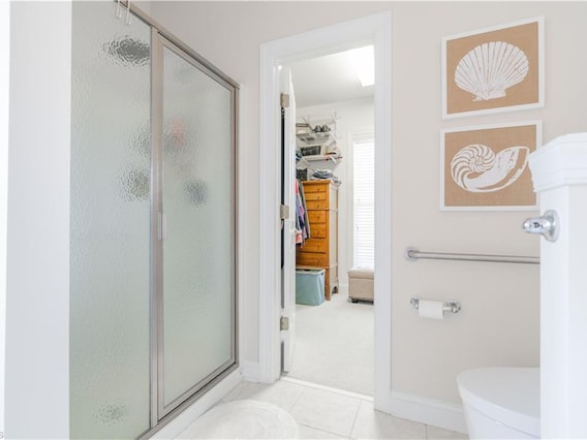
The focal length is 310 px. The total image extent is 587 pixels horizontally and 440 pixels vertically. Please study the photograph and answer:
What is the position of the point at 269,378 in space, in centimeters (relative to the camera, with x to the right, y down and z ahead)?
(-15, 98, 189)

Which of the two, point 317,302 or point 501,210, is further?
point 317,302

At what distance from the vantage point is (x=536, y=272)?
1383mm

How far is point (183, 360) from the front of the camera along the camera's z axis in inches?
60.5

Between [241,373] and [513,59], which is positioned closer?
[513,59]

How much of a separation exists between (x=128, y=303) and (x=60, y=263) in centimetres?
78

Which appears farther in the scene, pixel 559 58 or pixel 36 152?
pixel 559 58

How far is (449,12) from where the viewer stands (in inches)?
60.1

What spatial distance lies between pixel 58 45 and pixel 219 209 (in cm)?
129

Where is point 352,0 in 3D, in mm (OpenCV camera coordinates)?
(330, -1223, 1715)

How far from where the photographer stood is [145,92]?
132 centimetres

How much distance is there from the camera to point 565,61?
4.41 feet

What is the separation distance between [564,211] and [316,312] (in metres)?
3.06

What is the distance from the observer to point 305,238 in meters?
3.61

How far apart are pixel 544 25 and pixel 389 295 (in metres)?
1.42

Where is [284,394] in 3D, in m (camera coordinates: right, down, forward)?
(-0.05, 1.01, 1.77)

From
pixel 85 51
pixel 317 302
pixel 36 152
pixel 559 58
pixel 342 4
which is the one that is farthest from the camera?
pixel 317 302

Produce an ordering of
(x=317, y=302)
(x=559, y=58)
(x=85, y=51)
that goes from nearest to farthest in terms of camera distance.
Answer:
(x=85, y=51), (x=559, y=58), (x=317, y=302)

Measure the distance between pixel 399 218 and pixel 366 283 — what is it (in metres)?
2.19

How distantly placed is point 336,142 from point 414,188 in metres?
2.85

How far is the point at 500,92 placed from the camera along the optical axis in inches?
56.2

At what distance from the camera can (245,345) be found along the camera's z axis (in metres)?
1.96

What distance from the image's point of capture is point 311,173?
416 centimetres
